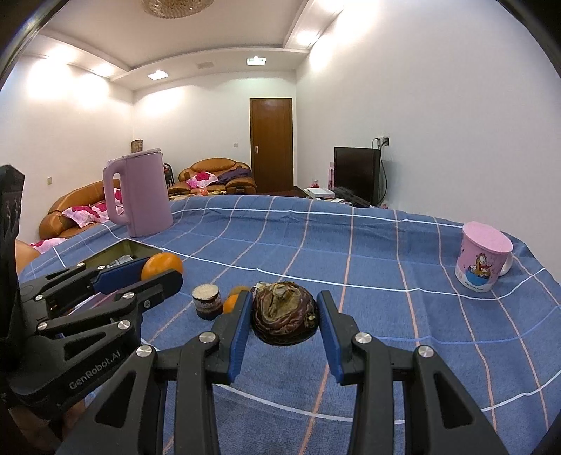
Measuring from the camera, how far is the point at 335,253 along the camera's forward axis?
1.214 feet

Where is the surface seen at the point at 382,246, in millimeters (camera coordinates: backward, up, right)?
(-366, -11, 181)

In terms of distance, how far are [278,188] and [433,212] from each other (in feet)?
12.217

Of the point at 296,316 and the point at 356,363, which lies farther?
the point at 296,316

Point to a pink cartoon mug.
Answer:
(482, 261)

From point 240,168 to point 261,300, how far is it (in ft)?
12.397

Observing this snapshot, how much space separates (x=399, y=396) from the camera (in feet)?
0.365

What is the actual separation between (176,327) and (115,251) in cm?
23.9

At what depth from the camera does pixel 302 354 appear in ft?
0.601

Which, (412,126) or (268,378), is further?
(412,126)

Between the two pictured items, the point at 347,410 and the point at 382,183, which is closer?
the point at 347,410

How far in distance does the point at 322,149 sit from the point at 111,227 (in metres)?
2.888

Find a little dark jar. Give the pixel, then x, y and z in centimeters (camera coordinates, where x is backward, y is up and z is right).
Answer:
(208,302), at (-22.0, -6.8, -8.2)

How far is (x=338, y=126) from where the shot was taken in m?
2.238

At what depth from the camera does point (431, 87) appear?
2.645 ft

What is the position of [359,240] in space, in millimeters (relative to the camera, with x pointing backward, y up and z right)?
(-382, 0, 142)

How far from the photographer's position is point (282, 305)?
0.107 metres

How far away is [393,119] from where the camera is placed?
1.282m

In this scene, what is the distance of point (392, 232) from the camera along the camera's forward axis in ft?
1.205

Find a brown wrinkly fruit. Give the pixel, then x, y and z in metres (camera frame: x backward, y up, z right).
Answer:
[285, 313], at (-0.105, -0.037, 0.001)
